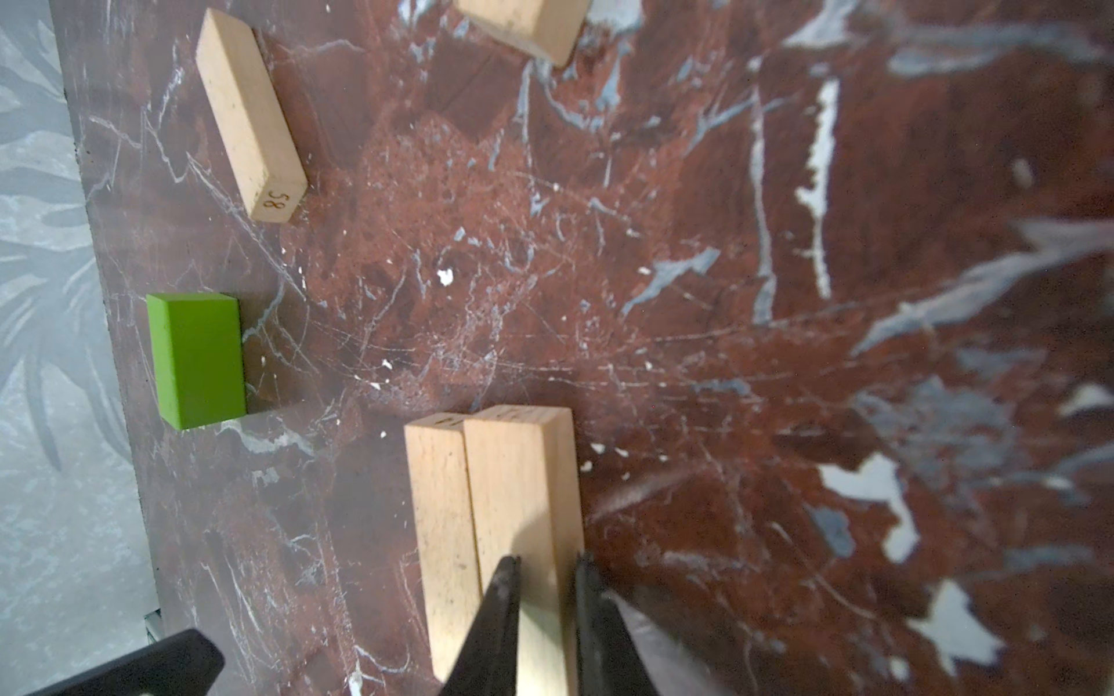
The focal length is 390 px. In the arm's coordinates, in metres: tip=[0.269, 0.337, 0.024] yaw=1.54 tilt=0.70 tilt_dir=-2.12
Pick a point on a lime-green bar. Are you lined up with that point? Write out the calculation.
Lime-green bar: at (196, 358)
Where the gripper would land, going straight down: (538, 575)
Gap right in the image ≈ -0.200 m
Gap up in the image ≈ 0.033 m
Image right, in the arm's axes = (cos(yaw), sin(yaw)) = (cos(1.54), sin(1.54)) = (0.031, 1.000)
Image up, in the arm's axes = (-sin(yaw), cos(yaw)) = (-1.000, 0.031)
Move = gap right × image right + gap up × image up = -0.200 × (0.031, 1.000) + 0.033 × (-1.000, 0.031) = (-0.039, -0.199) m
New position = tip + move = (0.269, 0.337) + (-0.039, -0.199) = (0.230, 0.138) m
Distance to move = √((-0.039)² + (-0.199)²) = 0.203 m
Lined up (within 0.02 m)? 0.203 ≥ 0.02, so no
